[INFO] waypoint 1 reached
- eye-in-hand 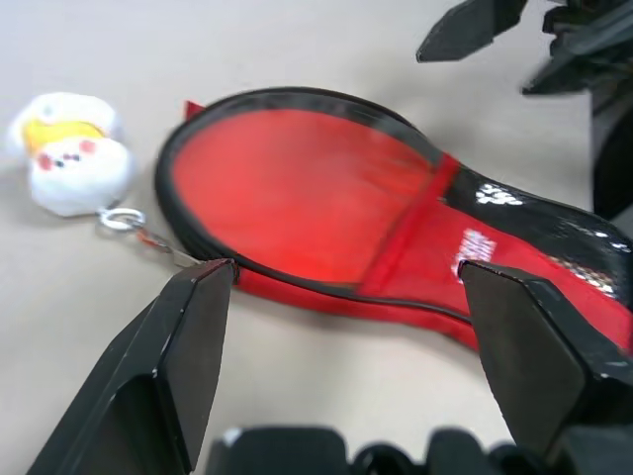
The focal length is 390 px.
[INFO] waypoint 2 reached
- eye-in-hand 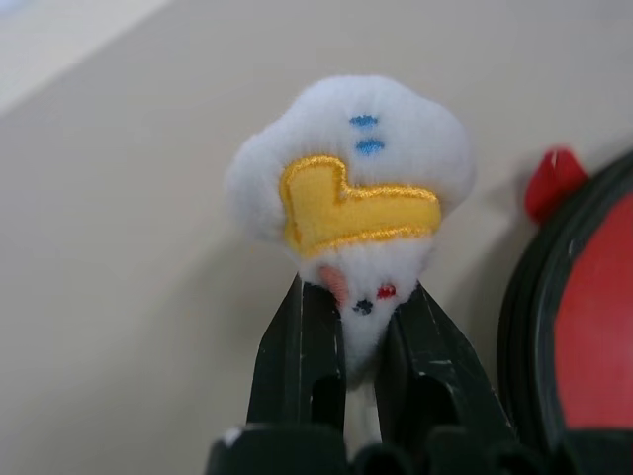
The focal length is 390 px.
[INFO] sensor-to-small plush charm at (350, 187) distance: 0.074 metres
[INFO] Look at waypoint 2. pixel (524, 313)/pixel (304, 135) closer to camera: pixel (304, 135)
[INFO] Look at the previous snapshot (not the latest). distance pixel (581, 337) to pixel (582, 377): 0.007 metres
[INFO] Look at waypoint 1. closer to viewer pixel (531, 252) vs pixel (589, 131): pixel (531, 252)
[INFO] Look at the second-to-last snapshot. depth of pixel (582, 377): 0.060 metres
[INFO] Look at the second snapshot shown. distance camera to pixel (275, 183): 0.076 metres
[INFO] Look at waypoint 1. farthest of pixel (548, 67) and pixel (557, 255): pixel (557, 255)
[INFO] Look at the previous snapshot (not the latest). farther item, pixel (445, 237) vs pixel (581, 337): pixel (445, 237)
